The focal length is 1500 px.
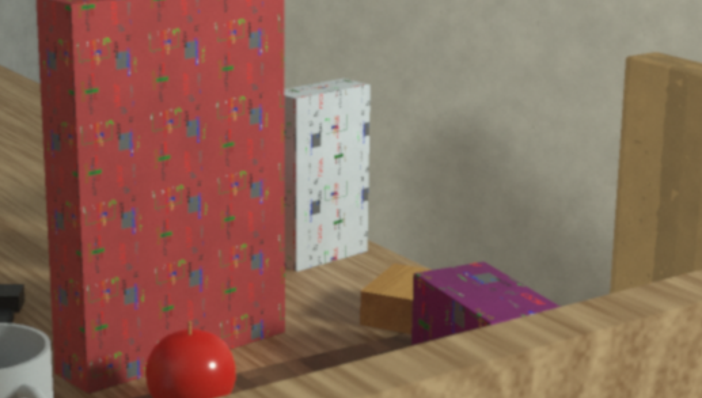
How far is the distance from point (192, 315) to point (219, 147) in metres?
0.145

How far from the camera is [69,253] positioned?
1185 mm

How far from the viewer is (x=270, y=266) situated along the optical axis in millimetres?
1306

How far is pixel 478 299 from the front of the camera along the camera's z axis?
1.189 m

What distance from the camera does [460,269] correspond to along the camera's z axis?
125.5cm

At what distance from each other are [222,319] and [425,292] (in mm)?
181

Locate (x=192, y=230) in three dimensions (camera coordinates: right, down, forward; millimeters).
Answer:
(-131, 26, 1238)

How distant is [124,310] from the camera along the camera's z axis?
3.971ft

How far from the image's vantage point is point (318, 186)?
1.479m

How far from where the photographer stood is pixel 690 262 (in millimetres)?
2920

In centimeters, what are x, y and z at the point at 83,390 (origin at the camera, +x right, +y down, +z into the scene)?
(-21.6, 15.5, 121.1)

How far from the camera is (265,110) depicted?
1.261 m
